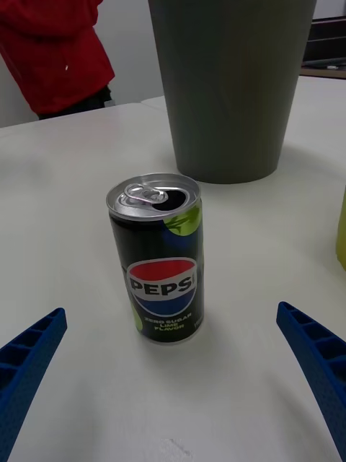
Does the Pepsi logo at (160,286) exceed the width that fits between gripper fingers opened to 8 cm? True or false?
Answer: False
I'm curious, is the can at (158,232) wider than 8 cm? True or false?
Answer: False
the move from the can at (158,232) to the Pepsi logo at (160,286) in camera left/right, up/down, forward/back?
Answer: Right by 0.0 cm; down by 3.1 cm; forward by 2.0 cm
